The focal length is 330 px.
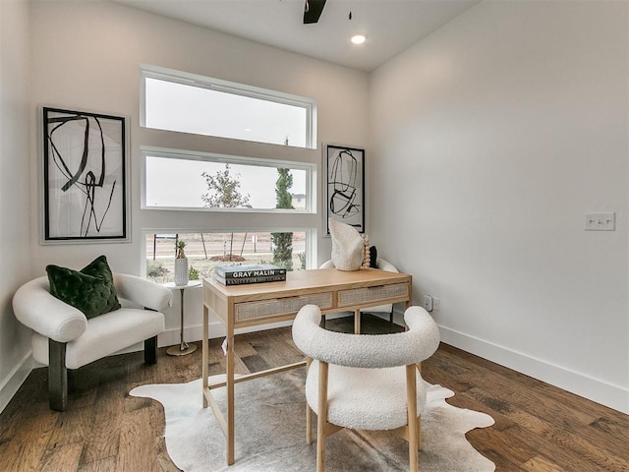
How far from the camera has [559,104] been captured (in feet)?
7.25

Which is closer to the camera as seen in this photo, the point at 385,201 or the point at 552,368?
the point at 552,368

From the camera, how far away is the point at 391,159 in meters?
3.62

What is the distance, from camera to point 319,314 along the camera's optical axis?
4.58ft

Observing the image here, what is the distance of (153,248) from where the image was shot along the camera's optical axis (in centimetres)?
293

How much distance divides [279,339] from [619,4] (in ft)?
11.0

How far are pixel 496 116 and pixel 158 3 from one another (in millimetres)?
2878

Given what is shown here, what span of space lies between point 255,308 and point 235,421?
2.53 feet

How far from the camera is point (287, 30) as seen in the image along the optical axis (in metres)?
3.06

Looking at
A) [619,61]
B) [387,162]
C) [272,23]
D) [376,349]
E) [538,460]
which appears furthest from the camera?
[387,162]

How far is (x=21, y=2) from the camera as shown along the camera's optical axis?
2.22 meters

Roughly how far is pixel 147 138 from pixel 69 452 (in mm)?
2268

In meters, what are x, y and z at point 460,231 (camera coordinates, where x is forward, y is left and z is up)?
(2.89, -1.28, 0.04)

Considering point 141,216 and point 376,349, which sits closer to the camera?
point 376,349

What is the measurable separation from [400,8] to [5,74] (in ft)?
9.30

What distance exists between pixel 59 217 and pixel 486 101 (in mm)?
3465

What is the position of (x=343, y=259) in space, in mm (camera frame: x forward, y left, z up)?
(2148, -189, -151)

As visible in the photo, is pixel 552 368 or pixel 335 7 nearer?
pixel 552 368

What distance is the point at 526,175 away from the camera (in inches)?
94.3

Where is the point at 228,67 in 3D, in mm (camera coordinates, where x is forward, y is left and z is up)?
(3148, 821, 1610)

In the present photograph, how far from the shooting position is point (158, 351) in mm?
2783

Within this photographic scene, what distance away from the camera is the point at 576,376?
7.03 feet

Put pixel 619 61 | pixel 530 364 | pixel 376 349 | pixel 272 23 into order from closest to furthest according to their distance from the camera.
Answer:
pixel 376 349 < pixel 619 61 < pixel 530 364 < pixel 272 23
